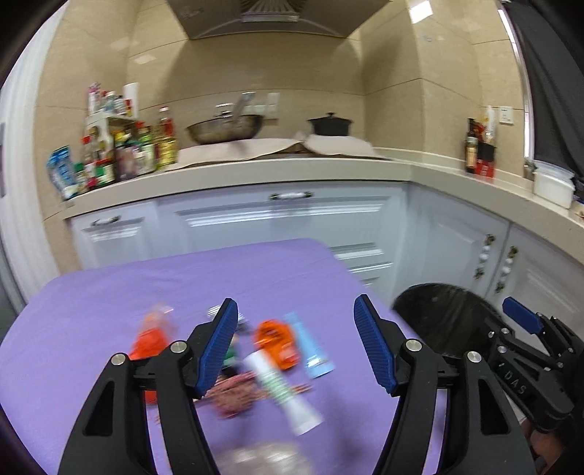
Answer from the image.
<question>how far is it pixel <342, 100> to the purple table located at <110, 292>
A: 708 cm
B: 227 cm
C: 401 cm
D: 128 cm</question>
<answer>D</answer>
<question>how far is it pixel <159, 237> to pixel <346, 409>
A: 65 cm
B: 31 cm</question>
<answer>A</answer>
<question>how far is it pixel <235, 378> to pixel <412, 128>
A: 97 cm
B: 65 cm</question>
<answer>A</answer>
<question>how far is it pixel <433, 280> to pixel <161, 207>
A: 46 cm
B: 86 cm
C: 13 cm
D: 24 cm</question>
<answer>B</answer>
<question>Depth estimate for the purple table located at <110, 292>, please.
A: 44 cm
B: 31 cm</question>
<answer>B</answer>
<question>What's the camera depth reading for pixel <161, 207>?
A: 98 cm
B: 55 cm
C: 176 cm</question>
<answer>B</answer>
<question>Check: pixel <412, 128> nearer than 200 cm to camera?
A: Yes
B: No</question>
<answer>A</answer>
